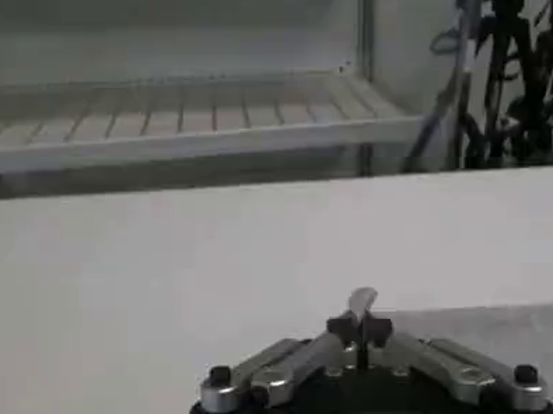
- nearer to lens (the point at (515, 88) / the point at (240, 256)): the point at (240, 256)
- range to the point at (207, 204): 42.6 centimetres
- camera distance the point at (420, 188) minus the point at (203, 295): 12.8 centimetres
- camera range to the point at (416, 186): 44.2 centimetres
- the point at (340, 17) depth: 108.0 centimetres
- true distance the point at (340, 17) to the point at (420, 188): 77.1 centimetres
